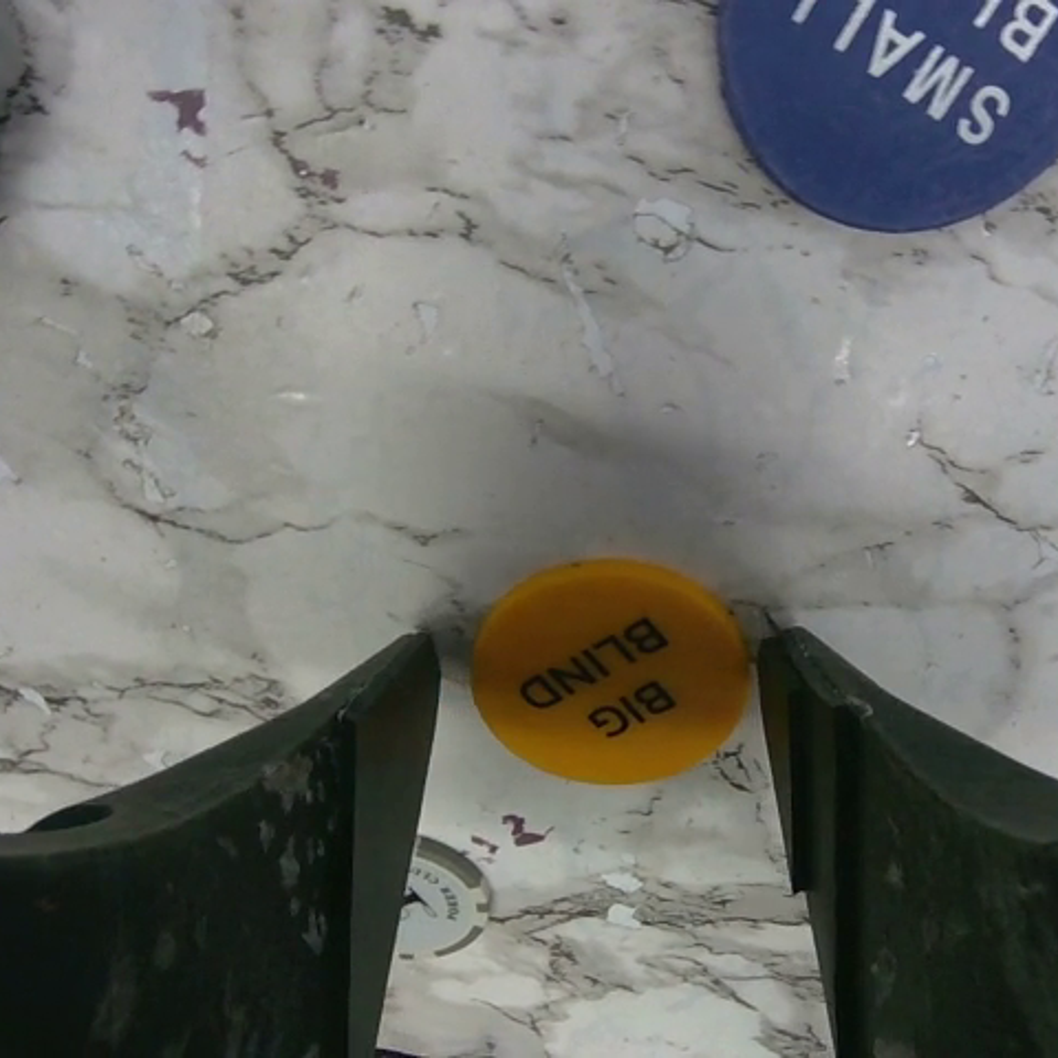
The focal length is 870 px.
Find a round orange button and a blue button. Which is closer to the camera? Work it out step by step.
Round orange button: pixel (611, 677), depth ≈ 14.7 cm
Blue button: pixel (900, 115), depth ≈ 10.3 cm
Depths: 10.3 < 14.7
Closer: blue button
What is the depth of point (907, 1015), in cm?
7.6
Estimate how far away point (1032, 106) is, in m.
0.102
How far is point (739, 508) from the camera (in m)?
0.137
